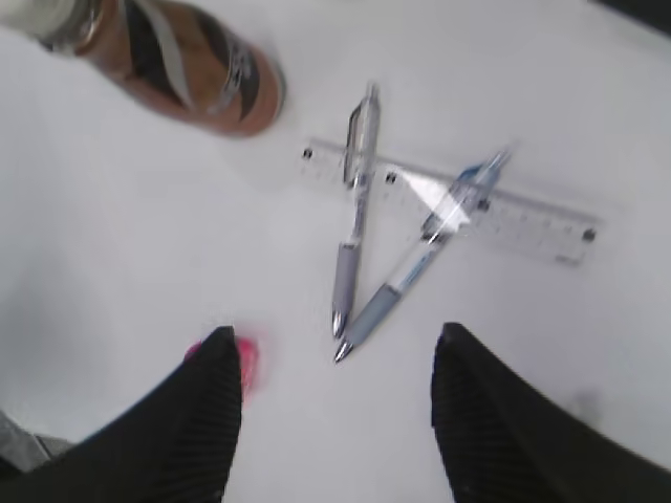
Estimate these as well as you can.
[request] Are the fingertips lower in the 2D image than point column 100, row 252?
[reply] Yes.
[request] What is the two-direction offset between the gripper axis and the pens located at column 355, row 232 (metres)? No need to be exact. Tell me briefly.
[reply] Shift 0.02 m to the right and 0.04 m down.
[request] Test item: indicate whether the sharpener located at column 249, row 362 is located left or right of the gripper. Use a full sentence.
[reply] The sharpener located at column 249, row 362 lies to the gripper's left.
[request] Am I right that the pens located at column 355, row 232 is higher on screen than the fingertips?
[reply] Yes.
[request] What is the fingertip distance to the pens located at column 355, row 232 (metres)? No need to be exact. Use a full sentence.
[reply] From the end effector fingertips to the pens located at column 355, row 232 it is 0.16 m.
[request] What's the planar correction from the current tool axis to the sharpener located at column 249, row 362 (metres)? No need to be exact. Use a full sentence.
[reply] It's 0.05 m to the left and 0.12 m down in the gripper's frame.
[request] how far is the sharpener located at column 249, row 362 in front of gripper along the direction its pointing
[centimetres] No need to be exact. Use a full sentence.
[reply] The fingertips would come level with the sharpener located at column 249, row 362 after a forward move of 15 cm.
